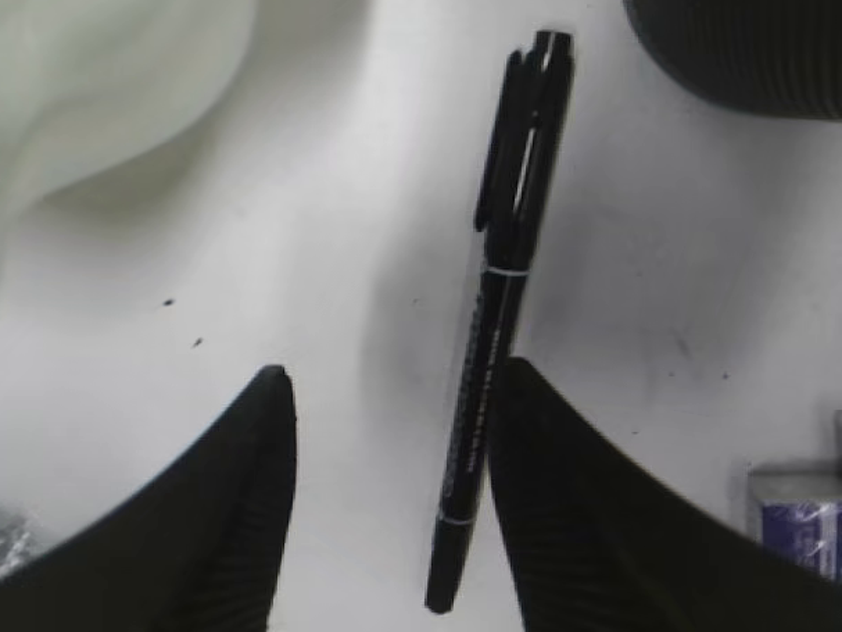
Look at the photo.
the black pen horizontal side vs hand: right
fingers-to-black pen vertical offset, gripper frame (mm; count down as positive): -50
remaining stroke from fingertips to the black pen (mm): 49
